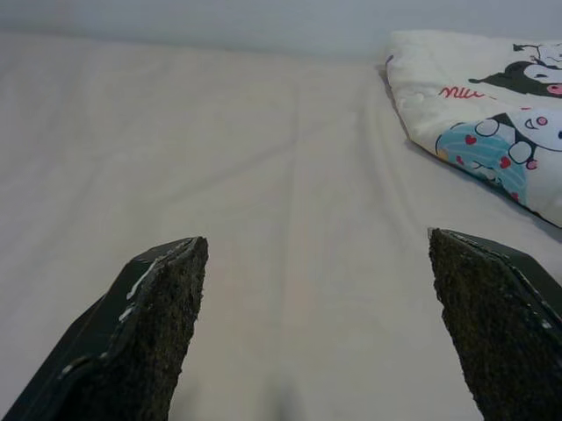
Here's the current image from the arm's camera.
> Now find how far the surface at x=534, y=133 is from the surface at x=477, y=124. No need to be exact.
approximately 6 cm
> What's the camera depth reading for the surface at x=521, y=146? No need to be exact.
approximately 40 cm
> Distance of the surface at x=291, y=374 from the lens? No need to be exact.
approximately 29 cm
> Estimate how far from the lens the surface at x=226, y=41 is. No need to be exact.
approximately 83 cm
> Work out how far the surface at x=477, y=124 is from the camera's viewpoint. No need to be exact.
approximately 43 cm
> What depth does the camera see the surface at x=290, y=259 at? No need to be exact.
approximately 37 cm
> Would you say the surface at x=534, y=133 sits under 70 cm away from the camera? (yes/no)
yes
